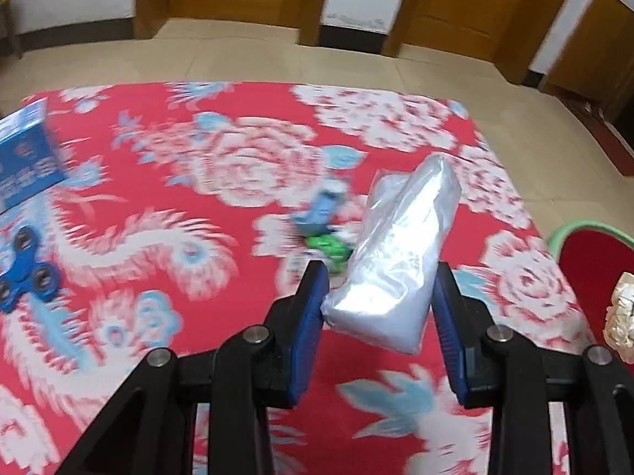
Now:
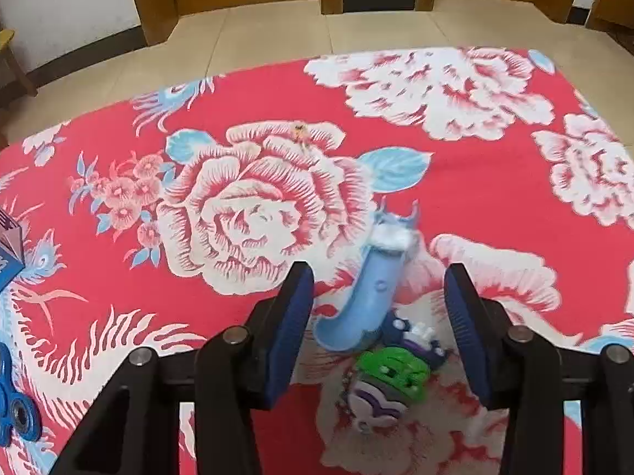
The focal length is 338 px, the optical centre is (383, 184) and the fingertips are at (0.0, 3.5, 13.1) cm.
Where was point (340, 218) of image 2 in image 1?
[305, 176]
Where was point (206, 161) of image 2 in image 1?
[227, 133]
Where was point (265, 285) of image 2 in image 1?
[259, 204]
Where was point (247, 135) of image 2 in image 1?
[253, 123]
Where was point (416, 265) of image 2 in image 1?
[344, 205]
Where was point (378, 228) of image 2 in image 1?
[327, 181]
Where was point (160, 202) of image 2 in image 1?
[192, 152]
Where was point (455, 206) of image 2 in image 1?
[373, 182]
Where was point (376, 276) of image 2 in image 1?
[321, 207]
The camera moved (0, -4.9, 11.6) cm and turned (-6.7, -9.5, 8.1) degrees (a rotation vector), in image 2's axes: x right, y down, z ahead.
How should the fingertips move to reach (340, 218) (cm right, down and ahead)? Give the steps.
In image 1: (305, 176)
Lens distortion: small
Corrected for the turn = (305, 176) rotated by (6.7, 9.5, -8.1) degrees = (359, 144)
Disparity in y = 144 - 218 = -74 px
Pixels from centre = 144 - 184 = -40 px
Depth = (focal length · move down - pixels from centre · move ahead) / disparity = (338 · (-4.9) - (-40) · 11.6) / (-74) = (-1656.2 - (-464)) / (-74) = -1192.2 / (-74) = 16.1 cm
Right of the camera = (x - centre x) · depth / focal length = (340 - 383) · 16.1 / 338 = -2.0 cm
Down from the camera = (y - centre y) · depth / focal length = (218 - 184) · 16.1 / 338 = 1.6 cm
From the fingertips = (right, down, depth) - fingertips = (-2.0, 1.6, 16.1) - (0.0, 3.5, 13.1) = (-2.0, -1.9, 3.0) cm
Between the fingers? no
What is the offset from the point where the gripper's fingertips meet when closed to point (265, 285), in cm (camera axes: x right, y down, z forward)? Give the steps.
In image 1: (259, 204)
Lens distortion: small
Corrected for the turn = (259, 204) rotated by (6.7, 9.5, -8.1) degrees = (321, 177)
Disparity in y = 177 - 285 = -108 px
Pixels from centre = 177 - 184 = -7 px
Depth = (focal length · move down - pixels from centre · move ahead) / disparity = (338 · (-4.9) - (-7) · 11.6) / (-108) = (-1656.2 - (-81.2)) / (-108) = -1575 / (-108) = 14.6 cm
Right of the camera ≈ -5.5 cm
Down from the camera ≈ 4.7 cm
From the fingertips = (right, down, depth) - fingertips = (-5.5, 4.7, 14.6) - (0.0, 3.5, 13.1) = (-5.5, 1.2, 1.5) cm
Between the fingers? no
